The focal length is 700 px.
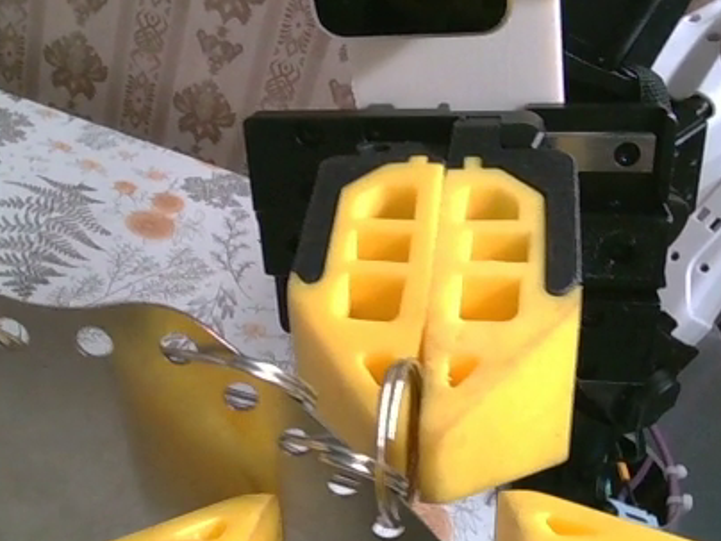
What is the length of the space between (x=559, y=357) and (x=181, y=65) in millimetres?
685

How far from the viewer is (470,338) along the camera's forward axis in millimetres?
109

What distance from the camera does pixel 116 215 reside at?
1.923ft

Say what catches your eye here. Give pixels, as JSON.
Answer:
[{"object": "ring", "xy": [395, 436]}]

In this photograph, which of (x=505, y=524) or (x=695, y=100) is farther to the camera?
(x=695, y=100)

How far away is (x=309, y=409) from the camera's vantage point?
12.1 cm

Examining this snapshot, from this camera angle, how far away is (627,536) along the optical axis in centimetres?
7.4

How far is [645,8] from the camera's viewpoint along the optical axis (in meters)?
0.218

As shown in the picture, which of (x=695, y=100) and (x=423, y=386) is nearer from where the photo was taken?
(x=423, y=386)

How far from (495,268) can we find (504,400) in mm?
24

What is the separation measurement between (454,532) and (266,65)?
0.489 metres

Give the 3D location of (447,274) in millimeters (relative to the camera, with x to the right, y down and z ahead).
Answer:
(15, 1, 119)

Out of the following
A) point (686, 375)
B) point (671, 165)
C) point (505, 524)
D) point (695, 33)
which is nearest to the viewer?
point (505, 524)

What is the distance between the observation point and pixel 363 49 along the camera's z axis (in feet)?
0.533

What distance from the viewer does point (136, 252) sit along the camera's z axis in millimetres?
556

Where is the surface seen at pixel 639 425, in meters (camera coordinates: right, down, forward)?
(0.176, 0.098, 0.432)

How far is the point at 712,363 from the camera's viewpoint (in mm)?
713

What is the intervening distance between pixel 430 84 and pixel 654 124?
0.053m
